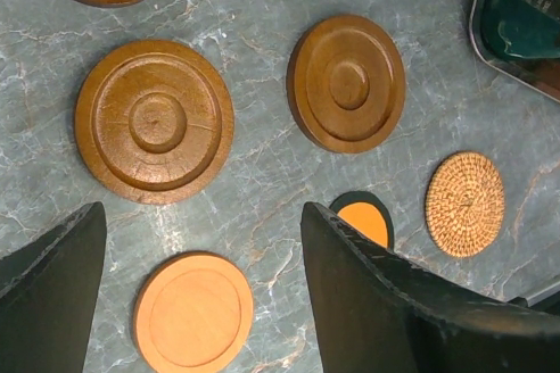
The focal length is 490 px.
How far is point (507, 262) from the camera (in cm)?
48.3
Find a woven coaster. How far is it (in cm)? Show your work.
Location: (464, 195)
Edge pixels: (464, 152), (464, 256)
Size in pixels = 256 − 152 = 104 px
Physical size ≈ 9.6 cm
Depth = focal length × physical size / size in pixels = 490 × 9.6 / 104 = 45.2 cm
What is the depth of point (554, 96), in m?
0.495
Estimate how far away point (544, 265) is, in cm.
50.6
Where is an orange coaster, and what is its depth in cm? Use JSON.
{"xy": [196, 303], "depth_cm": 34.6}
